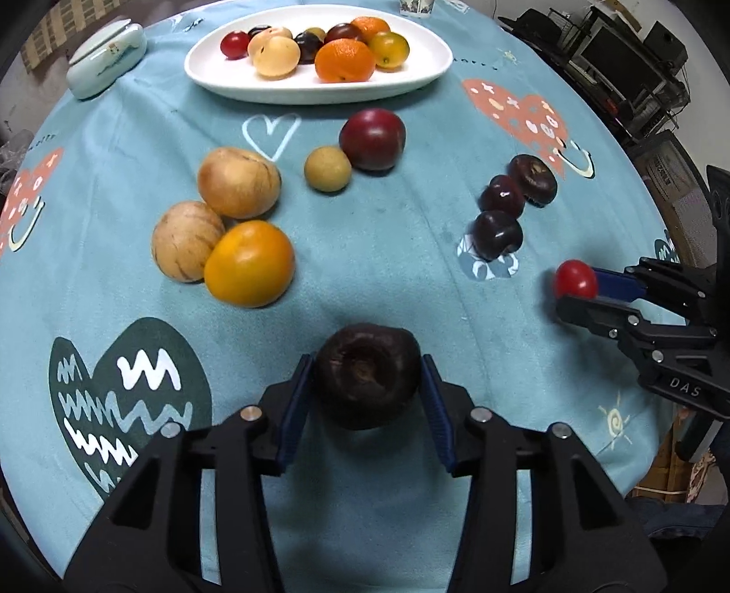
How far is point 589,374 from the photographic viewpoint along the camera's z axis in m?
0.144

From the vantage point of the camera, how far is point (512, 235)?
0.141 m

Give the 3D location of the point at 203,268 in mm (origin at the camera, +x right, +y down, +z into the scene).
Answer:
(-75, -10, 115)

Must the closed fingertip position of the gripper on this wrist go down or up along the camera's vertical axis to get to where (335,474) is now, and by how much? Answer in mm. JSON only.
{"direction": "down", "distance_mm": 50}

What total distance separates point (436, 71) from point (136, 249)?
24.1 centimetres

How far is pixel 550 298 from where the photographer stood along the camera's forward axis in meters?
0.157

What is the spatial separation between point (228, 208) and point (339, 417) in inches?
4.22

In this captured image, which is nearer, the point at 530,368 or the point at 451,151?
the point at 530,368

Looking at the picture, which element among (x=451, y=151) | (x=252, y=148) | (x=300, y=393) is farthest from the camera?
(x=451, y=151)

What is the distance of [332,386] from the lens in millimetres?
105

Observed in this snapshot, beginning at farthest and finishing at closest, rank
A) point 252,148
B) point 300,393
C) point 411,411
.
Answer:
1. point 252,148
2. point 411,411
3. point 300,393

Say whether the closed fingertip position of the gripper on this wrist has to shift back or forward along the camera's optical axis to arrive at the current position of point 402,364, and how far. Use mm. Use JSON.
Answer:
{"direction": "back", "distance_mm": 23}

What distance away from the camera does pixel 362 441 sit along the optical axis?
0.379 feet

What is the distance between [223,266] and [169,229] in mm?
36

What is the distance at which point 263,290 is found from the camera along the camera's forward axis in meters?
0.113

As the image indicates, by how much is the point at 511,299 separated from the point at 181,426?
17.1 cm

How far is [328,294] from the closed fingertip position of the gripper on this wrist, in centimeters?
3.7

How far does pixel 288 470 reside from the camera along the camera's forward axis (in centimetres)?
10.6

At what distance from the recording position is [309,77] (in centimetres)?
18.3

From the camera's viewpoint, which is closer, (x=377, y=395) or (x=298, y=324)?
(x=377, y=395)

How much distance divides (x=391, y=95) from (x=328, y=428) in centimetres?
21.5

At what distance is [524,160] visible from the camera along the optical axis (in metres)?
0.172

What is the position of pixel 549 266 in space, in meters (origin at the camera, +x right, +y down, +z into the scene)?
(0.129, -0.016, 0.165)

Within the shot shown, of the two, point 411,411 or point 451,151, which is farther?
point 451,151

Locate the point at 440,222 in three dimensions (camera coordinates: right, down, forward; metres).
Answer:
(0.045, -0.040, 0.160)

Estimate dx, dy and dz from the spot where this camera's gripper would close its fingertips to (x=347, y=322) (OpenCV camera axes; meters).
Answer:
(-0.008, -0.019, 0.003)

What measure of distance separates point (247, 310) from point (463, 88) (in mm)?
277
